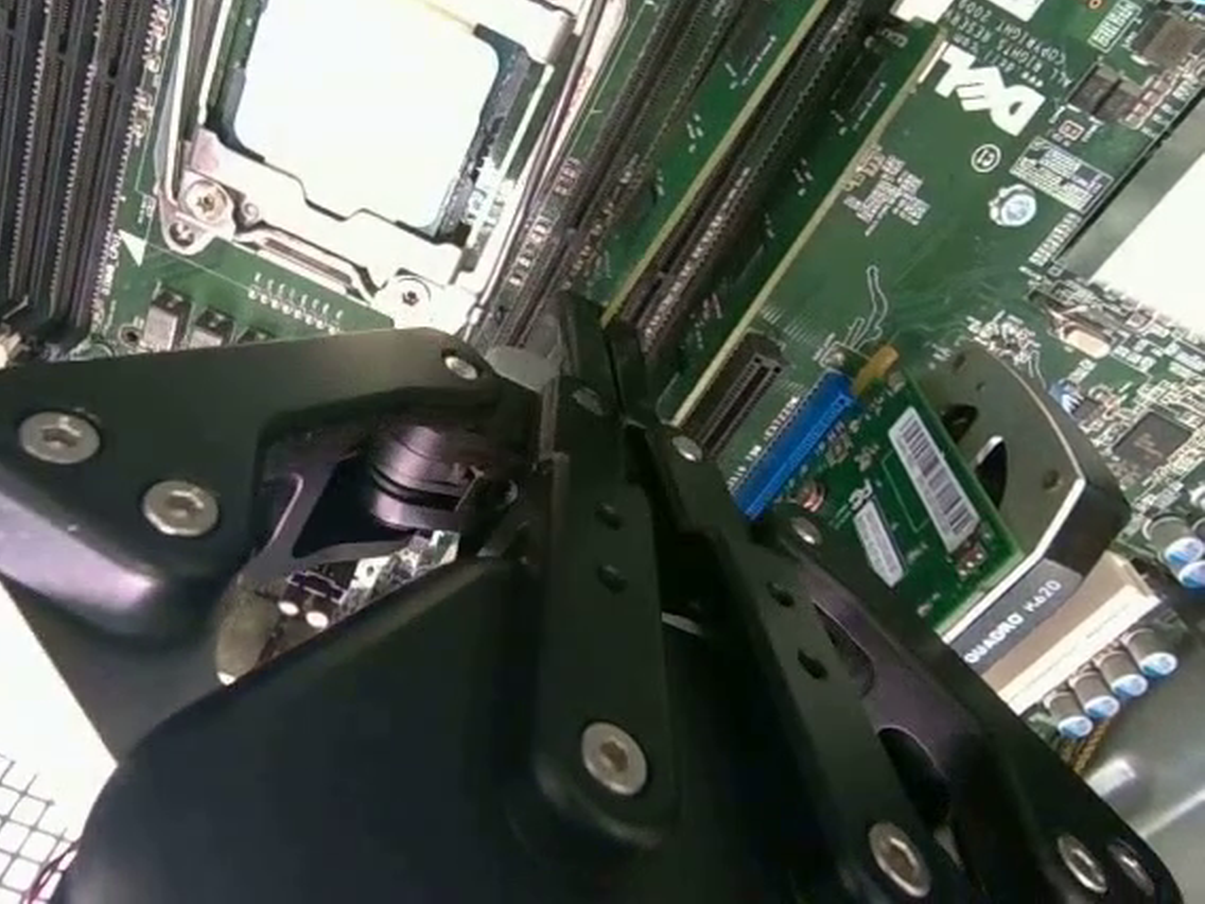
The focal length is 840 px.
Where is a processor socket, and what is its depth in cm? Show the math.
Position in the image: (414, 35)
Endpoints: (219, 26), (572, 120)
Size in pixels = sqrt((572 - 219)^2 + (120 - 26)^2) = 365 px
Physical size ≈ 6.8 cm
Distance = focal length * physical size / size in pixels = 840 * 6.8 / 365 = 15.6 cm
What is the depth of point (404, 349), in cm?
11.2
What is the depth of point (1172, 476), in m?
0.187
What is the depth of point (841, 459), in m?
0.169
